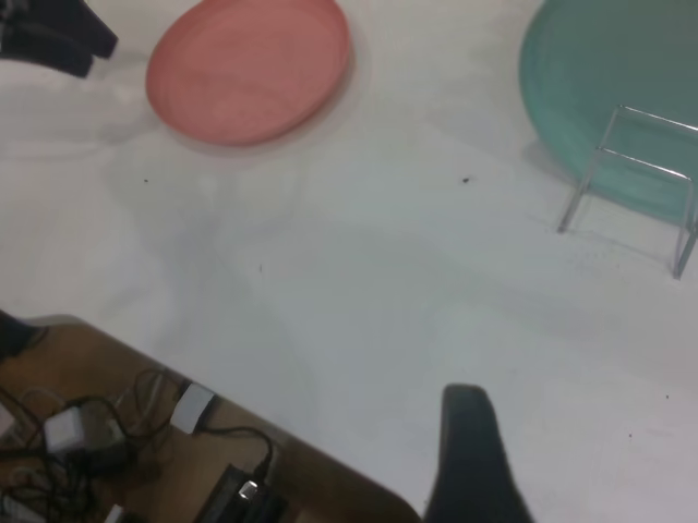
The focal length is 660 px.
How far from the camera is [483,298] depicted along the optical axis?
0.482 meters

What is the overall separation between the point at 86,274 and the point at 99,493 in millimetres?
1024

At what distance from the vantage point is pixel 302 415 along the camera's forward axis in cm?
47.1

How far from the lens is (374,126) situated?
578 millimetres

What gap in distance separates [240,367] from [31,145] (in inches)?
13.59

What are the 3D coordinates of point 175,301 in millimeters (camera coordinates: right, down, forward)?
(-137, 28, 540)

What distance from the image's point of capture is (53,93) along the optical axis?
0.690 meters

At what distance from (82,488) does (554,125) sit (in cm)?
128.5

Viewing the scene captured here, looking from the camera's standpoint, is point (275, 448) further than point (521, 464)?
Yes

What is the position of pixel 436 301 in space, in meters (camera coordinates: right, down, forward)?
(0.069, 0.025, 0.488)

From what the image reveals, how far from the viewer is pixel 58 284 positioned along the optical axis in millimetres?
575

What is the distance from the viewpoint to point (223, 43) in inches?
25.79

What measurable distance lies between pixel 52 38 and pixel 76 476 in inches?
44.18

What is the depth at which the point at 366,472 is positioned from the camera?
44.4cm

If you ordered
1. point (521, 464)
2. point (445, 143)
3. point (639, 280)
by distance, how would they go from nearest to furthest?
1. point (521, 464)
2. point (639, 280)
3. point (445, 143)

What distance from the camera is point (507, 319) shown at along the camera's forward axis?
470mm

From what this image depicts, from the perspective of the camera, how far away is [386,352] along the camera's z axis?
479 millimetres

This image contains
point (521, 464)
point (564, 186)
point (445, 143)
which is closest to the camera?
point (521, 464)

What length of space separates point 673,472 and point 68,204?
1.743 feet

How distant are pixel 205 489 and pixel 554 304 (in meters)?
1.100

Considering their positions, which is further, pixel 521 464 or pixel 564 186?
pixel 564 186

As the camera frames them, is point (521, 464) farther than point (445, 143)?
No

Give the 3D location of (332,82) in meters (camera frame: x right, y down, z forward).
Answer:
(-0.010, -0.165, 0.593)
